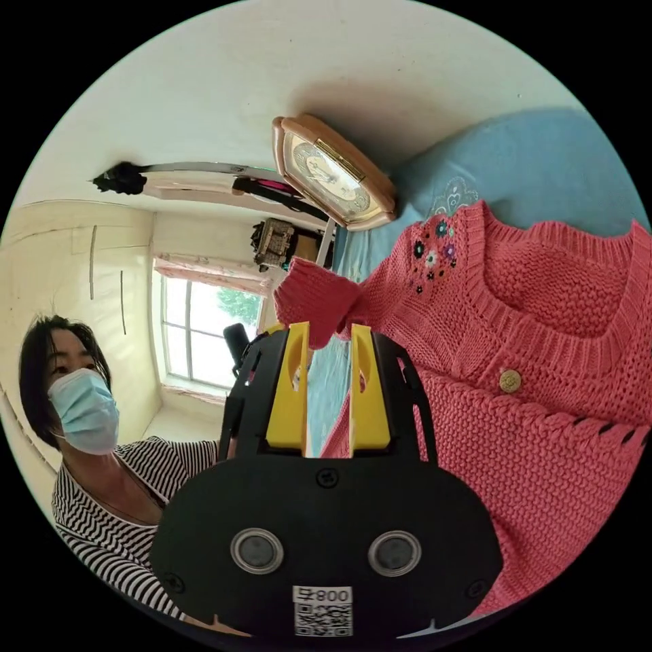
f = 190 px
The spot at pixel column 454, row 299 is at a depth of 0.18 meters.
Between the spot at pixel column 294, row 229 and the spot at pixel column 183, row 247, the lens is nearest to the spot at pixel column 294, row 229.
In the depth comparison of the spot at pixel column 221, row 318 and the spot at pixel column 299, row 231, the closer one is the spot at pixel column 299, row 231.
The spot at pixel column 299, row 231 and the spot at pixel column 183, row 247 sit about 1.89 meters from each other.
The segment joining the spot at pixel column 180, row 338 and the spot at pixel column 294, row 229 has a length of 3.06 meters.
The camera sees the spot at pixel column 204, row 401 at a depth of 3.19 meters.
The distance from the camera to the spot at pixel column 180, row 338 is 3.05 meters.
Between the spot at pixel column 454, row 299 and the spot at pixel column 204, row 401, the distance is 4.21 meters.
